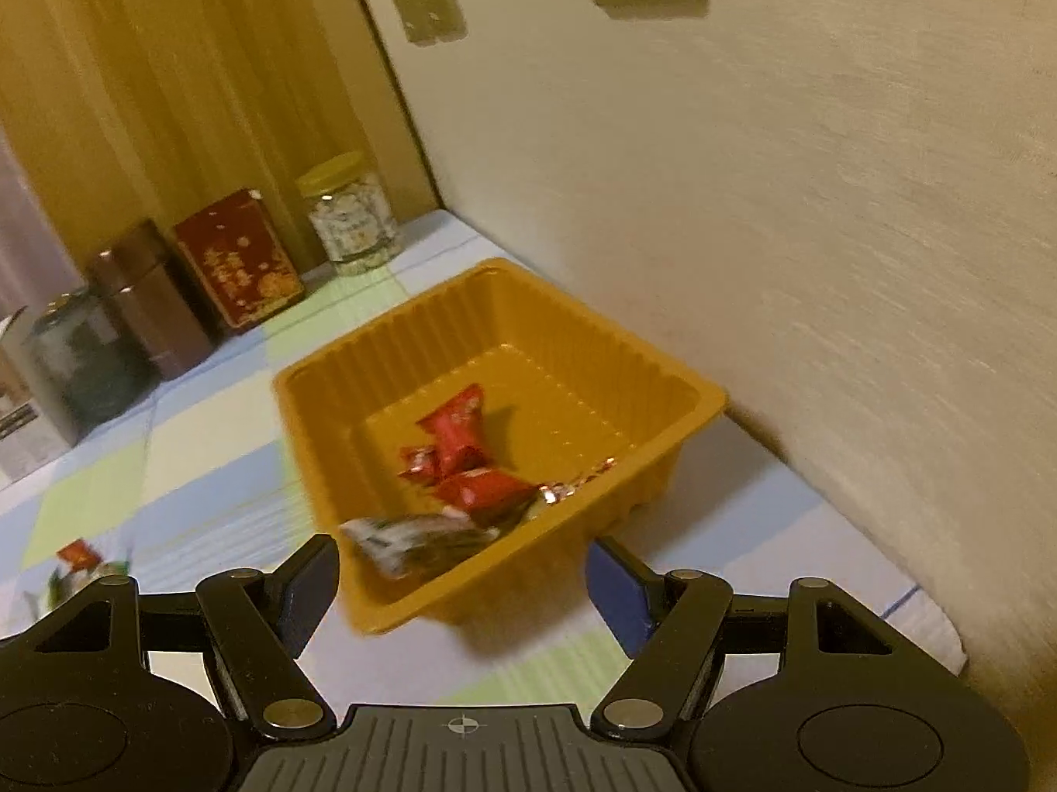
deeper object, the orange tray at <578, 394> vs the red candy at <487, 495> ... the orange tray
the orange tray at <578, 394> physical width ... 21.2 cm
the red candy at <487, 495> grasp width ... 4.4 cm
